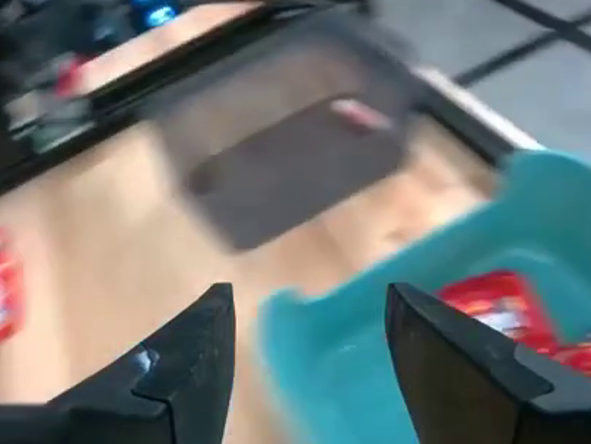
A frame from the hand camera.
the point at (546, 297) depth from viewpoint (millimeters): 294
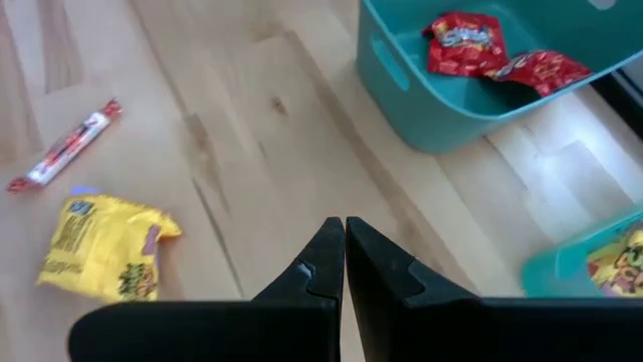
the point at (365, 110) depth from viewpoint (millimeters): 273
